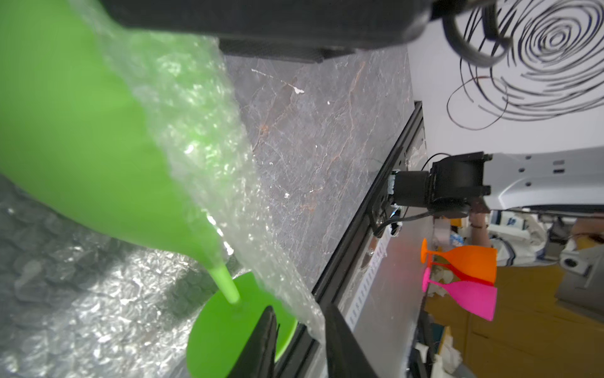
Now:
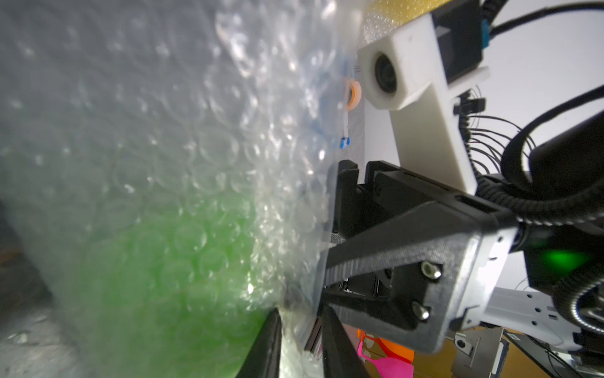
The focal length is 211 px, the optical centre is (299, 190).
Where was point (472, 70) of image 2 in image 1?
moved
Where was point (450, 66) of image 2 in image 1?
moved
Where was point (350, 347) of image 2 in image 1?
on the gripper
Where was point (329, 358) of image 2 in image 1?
on the gripper
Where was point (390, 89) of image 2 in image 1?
moved
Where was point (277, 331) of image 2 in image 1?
on the gripper
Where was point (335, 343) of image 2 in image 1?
on the gripper
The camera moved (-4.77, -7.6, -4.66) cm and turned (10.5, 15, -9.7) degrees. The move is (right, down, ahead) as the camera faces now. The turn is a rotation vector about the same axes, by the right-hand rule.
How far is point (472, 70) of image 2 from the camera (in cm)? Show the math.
In image 1: it moved, so can't triangulate
Depth ≈ 9.8 cm
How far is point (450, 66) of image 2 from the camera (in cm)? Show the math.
In image 1: it moved, so can't triangulate
Depth ≈ 9.4 cm
